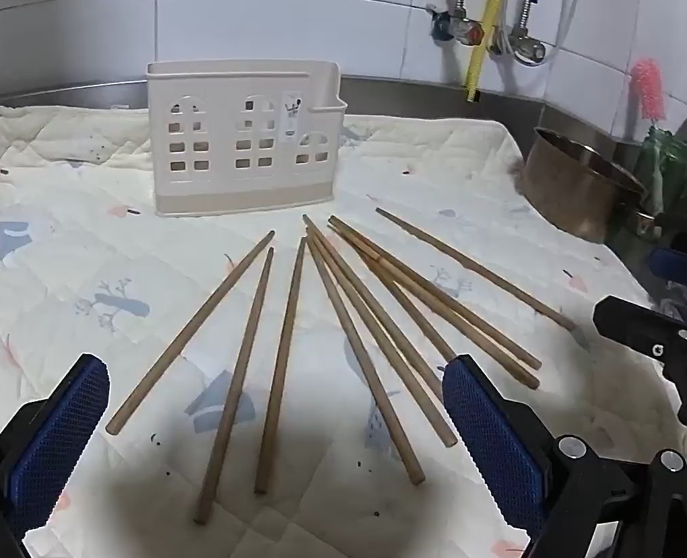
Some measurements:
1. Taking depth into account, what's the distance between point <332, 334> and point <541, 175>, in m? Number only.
0.38
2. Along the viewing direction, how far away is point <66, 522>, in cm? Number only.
15
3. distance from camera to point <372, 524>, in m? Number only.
0.19
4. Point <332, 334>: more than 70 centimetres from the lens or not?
No.
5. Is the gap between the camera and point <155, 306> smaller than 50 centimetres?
Yes.
